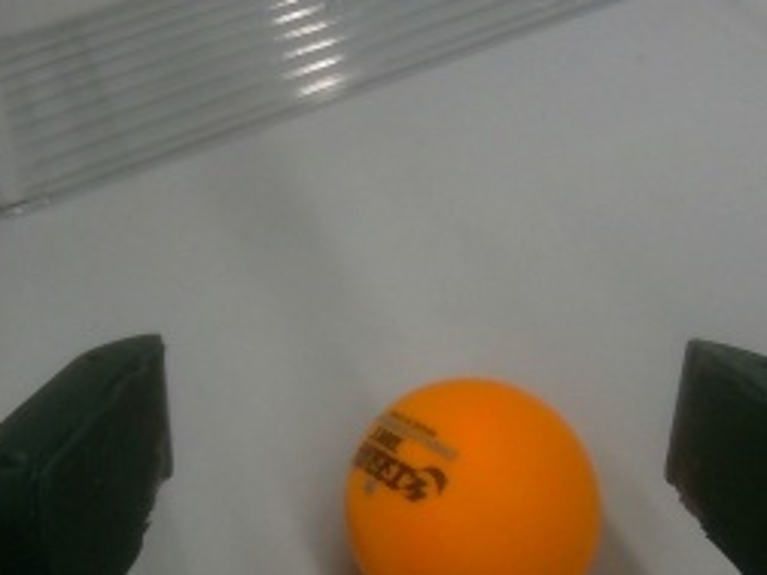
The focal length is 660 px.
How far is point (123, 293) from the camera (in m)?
0.167
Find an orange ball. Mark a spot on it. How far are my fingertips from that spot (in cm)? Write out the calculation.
Where the fingertips would meet: at (410, 363), depth ≈ 11.2 cm
Orange ball: at (473, 503), depth ≈ 9.0 cm
Forward = object depth − fingertip depth = 9.0 − 11.2 = -2.2 cm
Right of the fingertips ≈ 0.7 cm
Down from the fingertips ≈ 1.8 cm
Straight-line distance = √(forward² + right² + down²) = √((-2.2)² + 0.7² + 1.8²) = 2.9 cm
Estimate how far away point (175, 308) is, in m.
0.163
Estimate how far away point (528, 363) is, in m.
0.146
